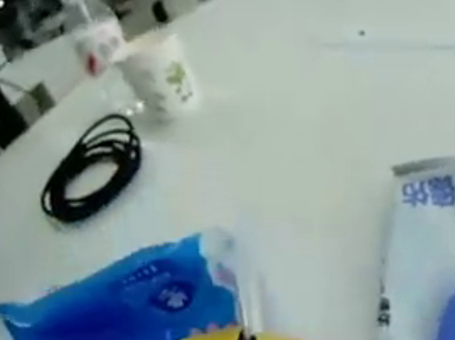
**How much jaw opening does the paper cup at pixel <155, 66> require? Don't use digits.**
Six centimetres

